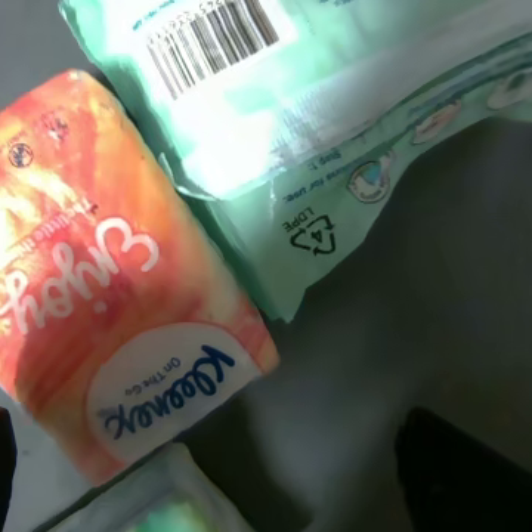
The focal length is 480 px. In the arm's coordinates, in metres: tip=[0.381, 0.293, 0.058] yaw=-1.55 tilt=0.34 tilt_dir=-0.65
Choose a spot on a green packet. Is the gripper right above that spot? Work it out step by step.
Green packet: at (291, 96)
Going straight down, the gripper lands at: (190, 420)
Offset right in the picture ≈ 0.019 m
Offset up in the picture ≈ 0.067 m
Picture right, in the arm's axes = (cos(yaw), sin(yaw)) = (cos(-1.55), sin(-1.55)) = (0.021, -1.000)
Picture up, in the arm's axes = (-sin(yaw), cos(yaw)) = (1.000, 0.021)
Move = offset right * picture right + offset up * picture up = 0.019 * (0.021, -1.000) + 0.067 * (1.000, 0.021) = (0.067, -0.018) m
New position = tip + move = (0.381, 0.293) + (0.067, -0.018) = (0.448, 0.275) m
Distance to move = sqrt(0.067^2 + (-0.018)^2) = 0.069 m
Lined up (within 0.02 m)? 0.069 >= 0.02, so no
